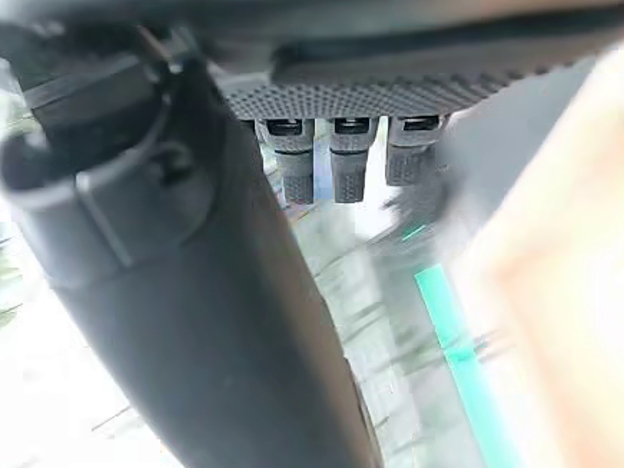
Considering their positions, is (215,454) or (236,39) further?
(215,454)

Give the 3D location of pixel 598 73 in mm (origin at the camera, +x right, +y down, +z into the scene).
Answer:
(200, -112, 315)

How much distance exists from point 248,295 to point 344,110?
0.050 m

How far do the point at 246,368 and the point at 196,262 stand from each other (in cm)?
2.3

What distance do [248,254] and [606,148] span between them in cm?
41.0

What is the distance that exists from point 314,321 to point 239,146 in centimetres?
3.7

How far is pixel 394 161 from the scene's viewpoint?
0.507 ft

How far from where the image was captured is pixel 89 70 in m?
0.052

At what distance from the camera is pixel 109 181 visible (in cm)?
5.2

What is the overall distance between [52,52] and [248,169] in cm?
2.8

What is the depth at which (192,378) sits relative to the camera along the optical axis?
0.226 feet

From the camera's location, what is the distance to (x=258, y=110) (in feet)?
0.297

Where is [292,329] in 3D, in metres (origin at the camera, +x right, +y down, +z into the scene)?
(-0.004, 0.017, 0.077)

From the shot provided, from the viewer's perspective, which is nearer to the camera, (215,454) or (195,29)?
(195,29)

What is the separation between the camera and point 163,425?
0.073 meters

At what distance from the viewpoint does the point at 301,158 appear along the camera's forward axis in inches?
5.82

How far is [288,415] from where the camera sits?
82 millimetres

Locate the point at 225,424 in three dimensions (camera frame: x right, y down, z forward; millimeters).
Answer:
(-16, 34, 76)

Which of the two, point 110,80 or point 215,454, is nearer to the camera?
point 110,80

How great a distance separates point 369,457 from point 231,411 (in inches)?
1.86

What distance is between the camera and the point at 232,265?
0.212ft
